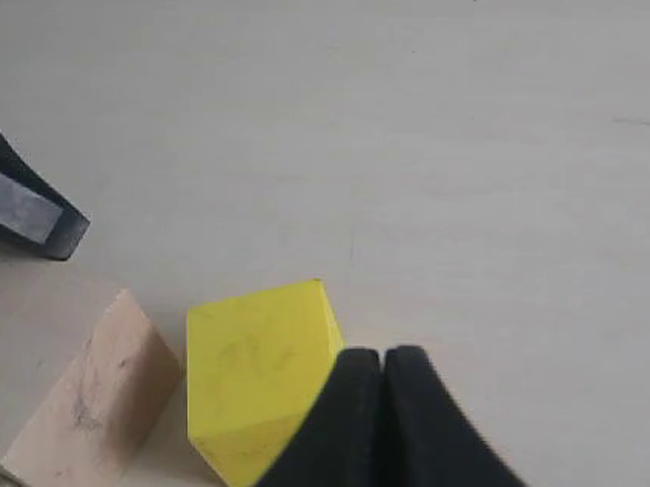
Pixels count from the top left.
the yellow cube lateral position vs fingertips ... left by 4.4 cm
forward distance from fingertips along the tool axis to the yellow cube ... 16.8 cm
